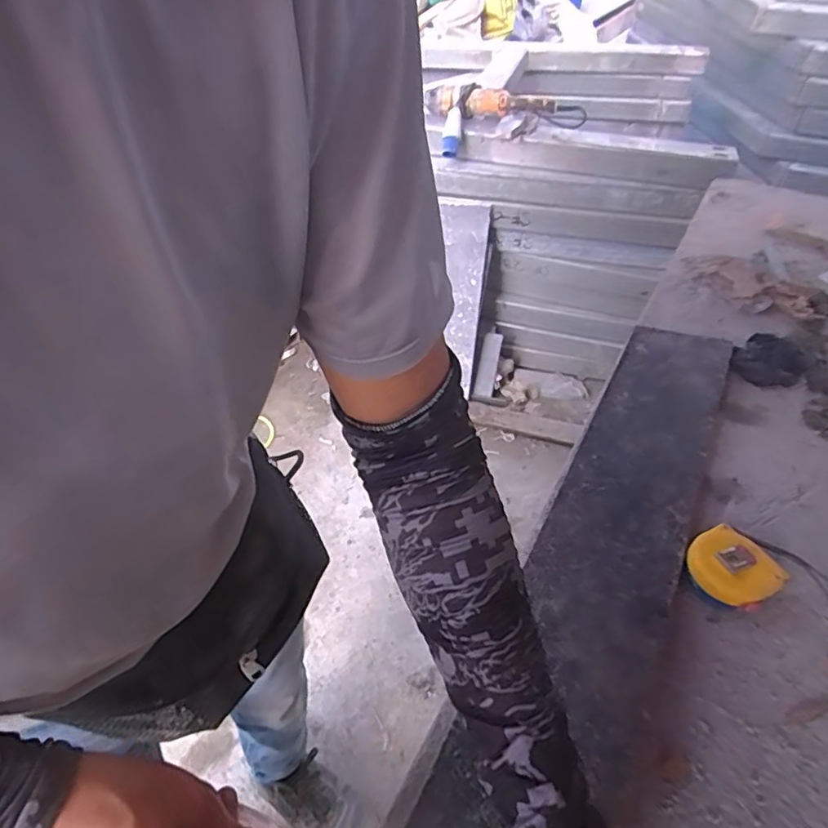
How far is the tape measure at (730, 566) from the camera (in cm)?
53.0
